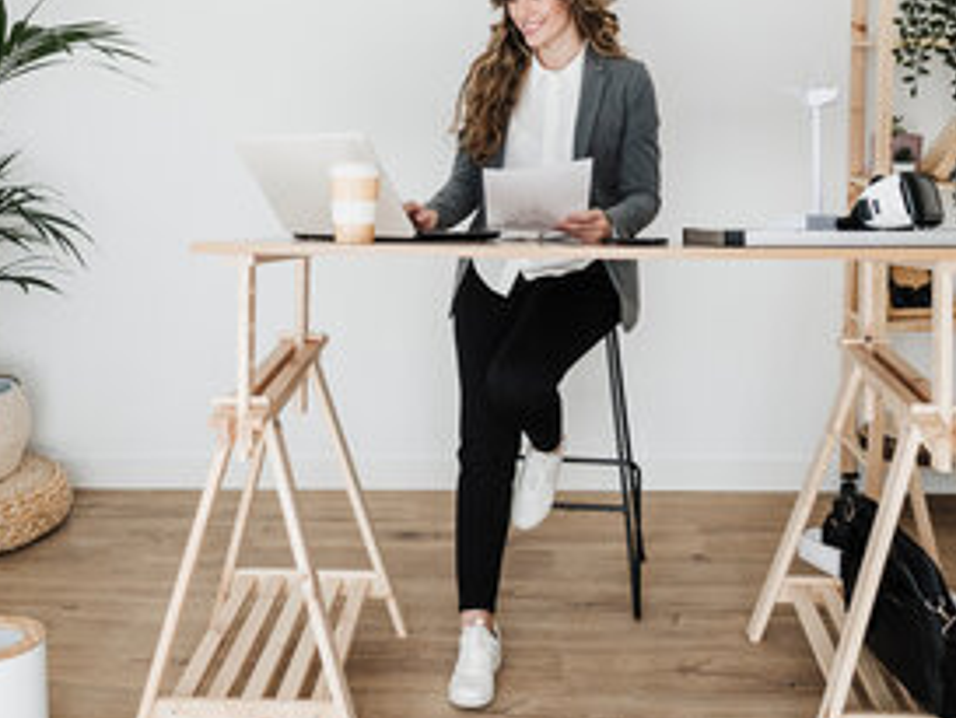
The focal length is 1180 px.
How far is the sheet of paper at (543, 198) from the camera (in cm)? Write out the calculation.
Endpoints: (482, 205), (591, 194)
Physical size ≈ 19.1 cm
Apparent size = √((591 − 482)² + (205 − 194)²) = 110 px
Depth = focal length × physical size / apparent size = 1180 × 19.1 / 110 = 204.9 cm
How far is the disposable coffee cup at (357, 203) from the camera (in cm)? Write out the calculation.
Endpoints: (354, 162), (354, 245)
Physical size ≈ 14.0 cm
Apparent size = 245 − 162 = 83 px
Depth = focal length × physical size / apparent size = 1180 × 14.0 / 83 = 199.0 cm
